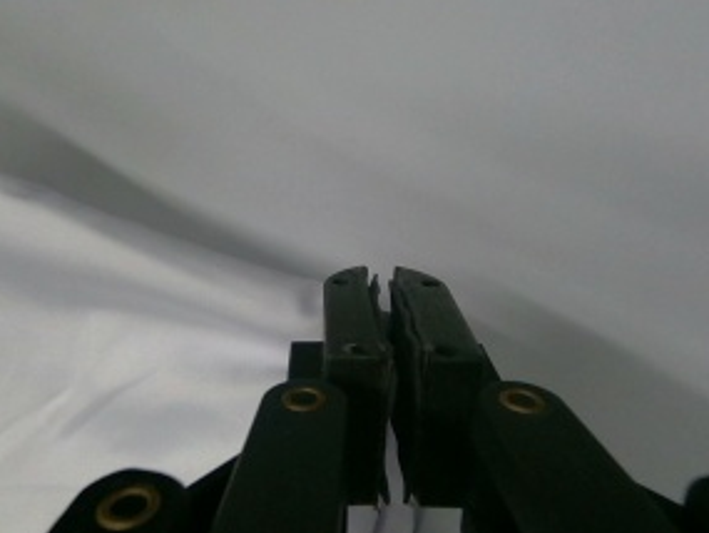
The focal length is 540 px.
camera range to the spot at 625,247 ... 13.6 centimeters
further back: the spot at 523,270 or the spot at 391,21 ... The spot at 391,21
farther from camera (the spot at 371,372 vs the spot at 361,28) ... The spot at 361,28
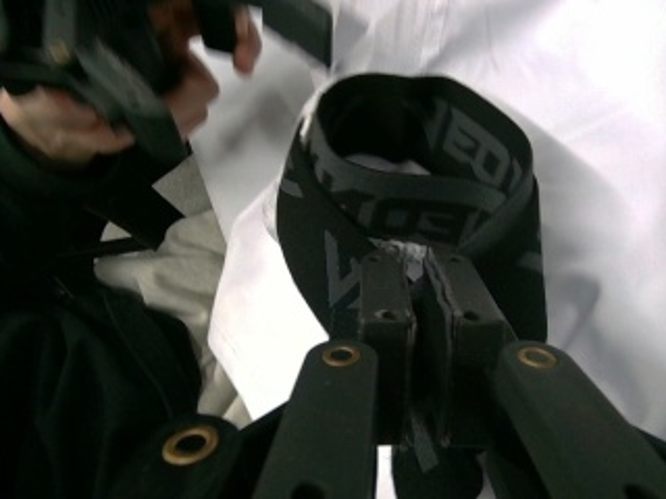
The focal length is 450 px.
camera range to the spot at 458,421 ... 7.4 centimeters
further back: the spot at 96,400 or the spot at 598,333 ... The spot at 96,400
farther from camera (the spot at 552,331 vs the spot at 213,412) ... The spot at 213,412
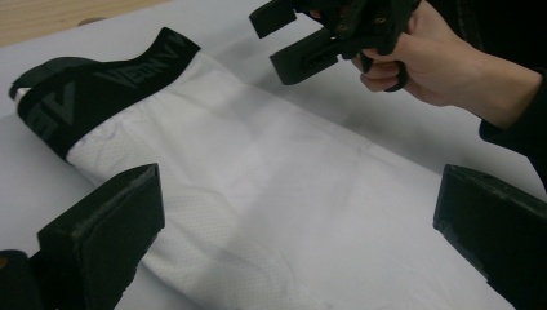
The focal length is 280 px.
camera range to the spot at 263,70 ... 30.6 centimeters
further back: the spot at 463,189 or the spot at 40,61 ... The spot at 40,61
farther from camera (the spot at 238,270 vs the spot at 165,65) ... The spot at 165,65
